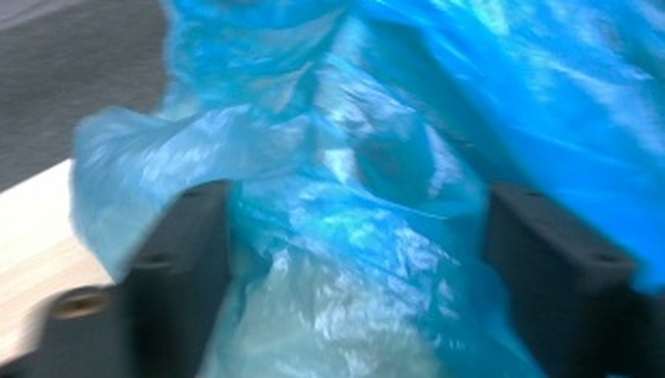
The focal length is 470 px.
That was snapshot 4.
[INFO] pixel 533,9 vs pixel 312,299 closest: pixel 312,299
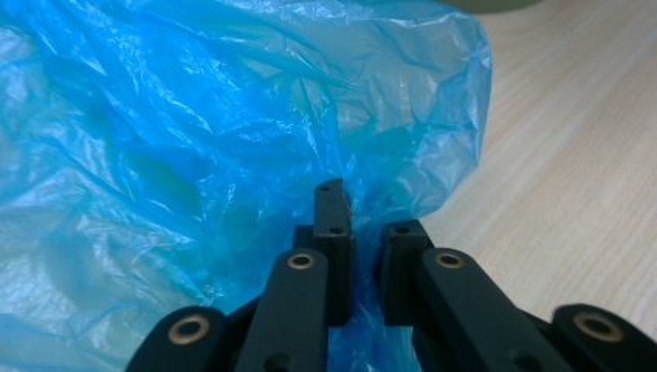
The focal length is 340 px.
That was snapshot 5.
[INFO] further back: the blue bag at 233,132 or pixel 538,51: pixel 538,51
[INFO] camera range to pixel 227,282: 0.092 m
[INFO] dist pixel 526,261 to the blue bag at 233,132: 0.121 m
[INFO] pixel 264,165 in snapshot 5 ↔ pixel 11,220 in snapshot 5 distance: 0.077 m
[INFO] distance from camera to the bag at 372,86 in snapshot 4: 0.116 m
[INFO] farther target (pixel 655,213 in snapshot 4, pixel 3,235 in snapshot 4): pixel 3,235 in snapshot 4
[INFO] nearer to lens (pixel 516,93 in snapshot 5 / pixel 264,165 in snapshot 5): pixel 264,165 in snapshot 5
